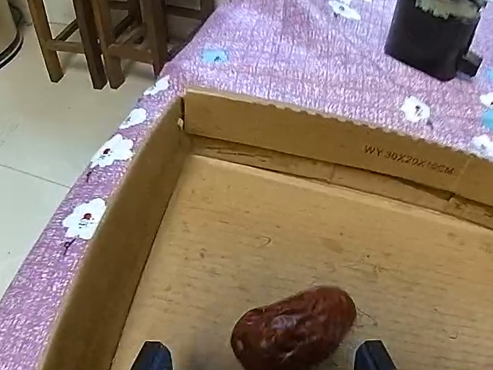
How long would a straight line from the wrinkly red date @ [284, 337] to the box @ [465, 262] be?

10.4 centimeters

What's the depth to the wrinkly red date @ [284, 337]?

13.0 centimeters

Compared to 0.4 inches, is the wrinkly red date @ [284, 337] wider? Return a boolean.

True

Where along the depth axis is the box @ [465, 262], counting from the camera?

18.2 centimeters

